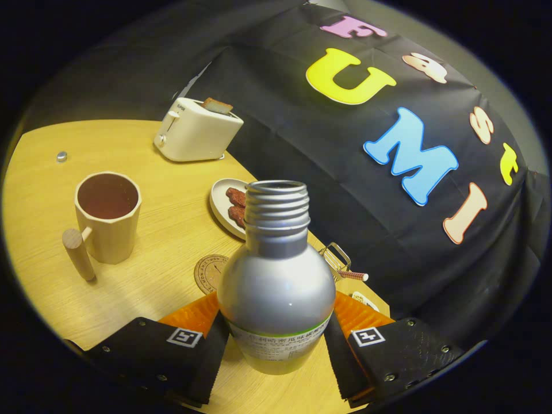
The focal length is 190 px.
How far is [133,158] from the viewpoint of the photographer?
0.349 metres

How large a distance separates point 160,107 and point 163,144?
0.630 meters

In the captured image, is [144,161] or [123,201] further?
[144,161]

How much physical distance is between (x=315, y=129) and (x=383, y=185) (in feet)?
1.077

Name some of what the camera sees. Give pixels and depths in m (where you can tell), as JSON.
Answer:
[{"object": "bottle", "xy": [276, 276], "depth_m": 0.076}, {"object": "wooden cup", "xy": [108, 215]}, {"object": "wooden table", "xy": [44, 190]}, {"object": "round coaster", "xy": [207, 273], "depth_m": 0.262}, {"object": "cream toaster", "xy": [196, 131], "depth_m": 0.397}]

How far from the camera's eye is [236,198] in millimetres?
449

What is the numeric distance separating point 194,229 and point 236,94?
69.4 centimetres

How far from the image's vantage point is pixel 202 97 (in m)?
0.723

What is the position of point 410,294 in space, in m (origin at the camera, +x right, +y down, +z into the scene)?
(0.631, 0.462, 0.624)

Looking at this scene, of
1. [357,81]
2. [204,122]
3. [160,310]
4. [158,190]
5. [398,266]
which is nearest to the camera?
[160,310]

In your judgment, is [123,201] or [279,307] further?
[123,201]

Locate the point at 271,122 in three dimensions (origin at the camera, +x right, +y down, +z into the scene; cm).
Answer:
(-1.7, -36.7, 64.6)

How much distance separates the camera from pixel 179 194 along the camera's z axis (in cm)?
36.9

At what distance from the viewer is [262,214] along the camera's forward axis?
0.076 metres

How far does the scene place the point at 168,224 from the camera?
0.295m

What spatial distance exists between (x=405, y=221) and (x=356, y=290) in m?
0.343

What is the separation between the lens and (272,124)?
25.47 inches

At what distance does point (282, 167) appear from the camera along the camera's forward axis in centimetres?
67.9
